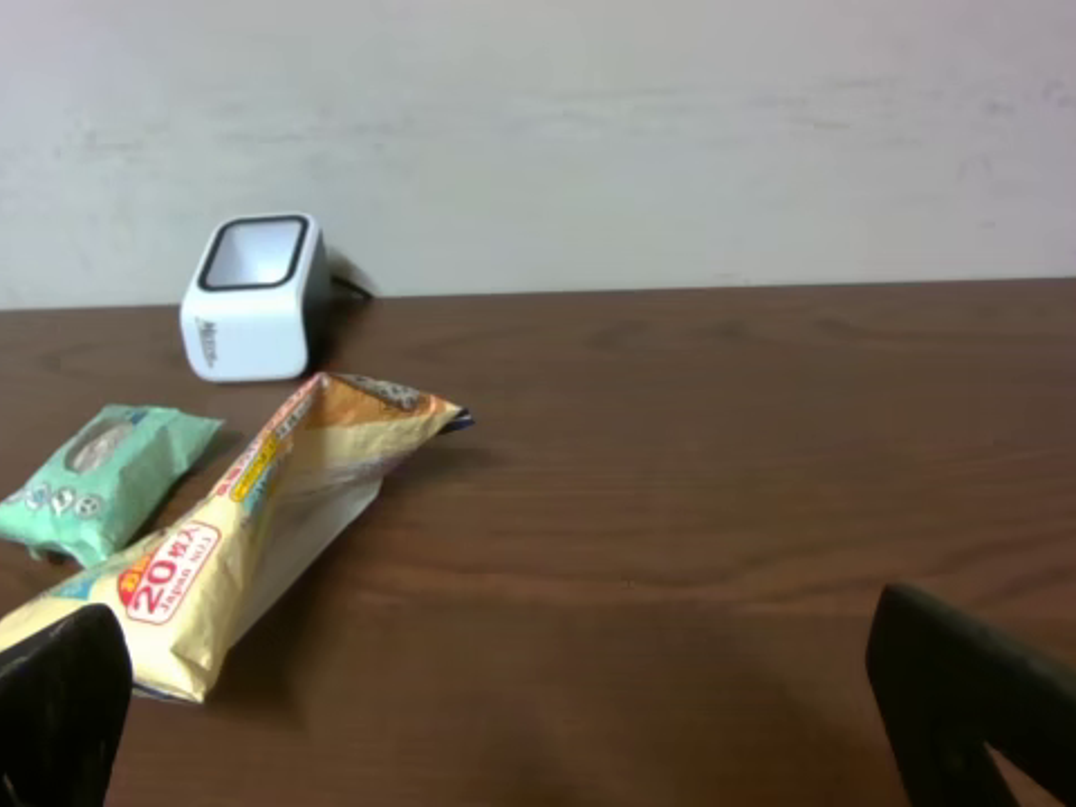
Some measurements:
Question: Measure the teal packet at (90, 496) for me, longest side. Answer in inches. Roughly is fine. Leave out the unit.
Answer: 4

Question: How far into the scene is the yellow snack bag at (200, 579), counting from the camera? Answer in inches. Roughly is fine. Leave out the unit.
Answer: 10

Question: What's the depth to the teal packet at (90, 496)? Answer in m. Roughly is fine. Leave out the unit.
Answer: 0.36

